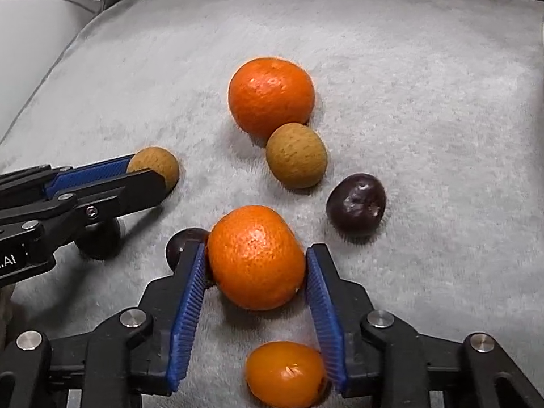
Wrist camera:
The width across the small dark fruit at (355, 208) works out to 2 cm.
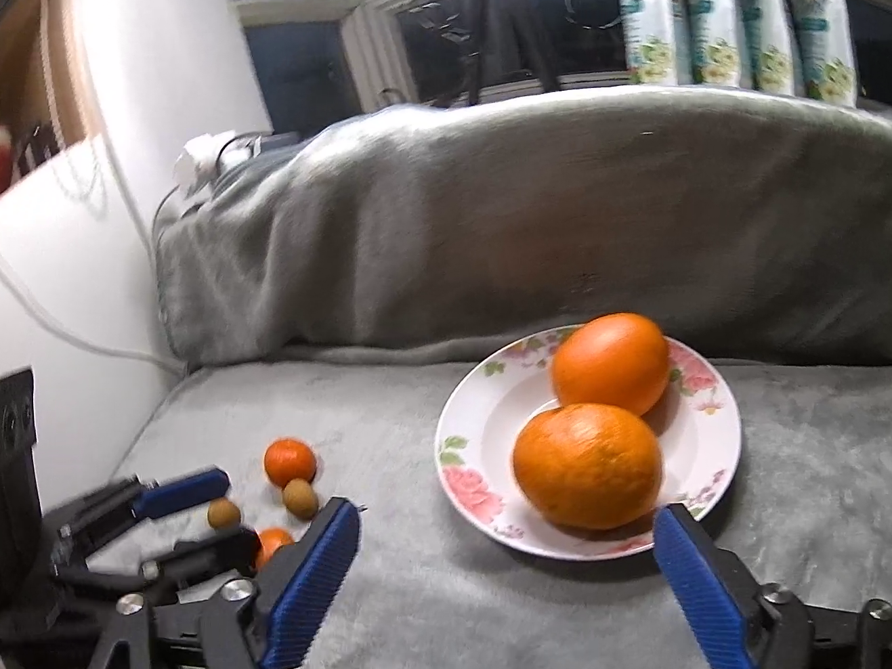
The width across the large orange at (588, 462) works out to 7 cm.
